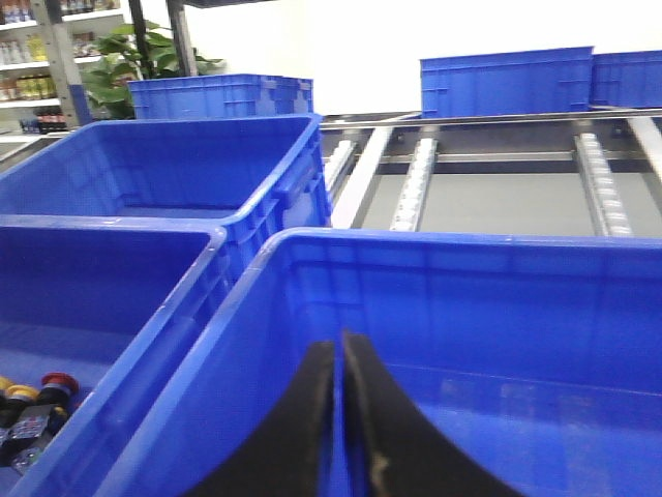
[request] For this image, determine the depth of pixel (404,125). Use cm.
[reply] 110.0 centimetres from the camera.
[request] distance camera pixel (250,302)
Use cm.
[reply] I'd estimate 41.9 centimetres.
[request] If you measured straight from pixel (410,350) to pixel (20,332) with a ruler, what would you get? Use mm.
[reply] Straight line: 503 millimetres.
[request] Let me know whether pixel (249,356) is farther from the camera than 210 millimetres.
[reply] Yes
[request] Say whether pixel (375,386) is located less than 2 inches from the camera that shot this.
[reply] No
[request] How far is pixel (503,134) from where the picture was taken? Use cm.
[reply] Estimated at 105.4 centimetres.
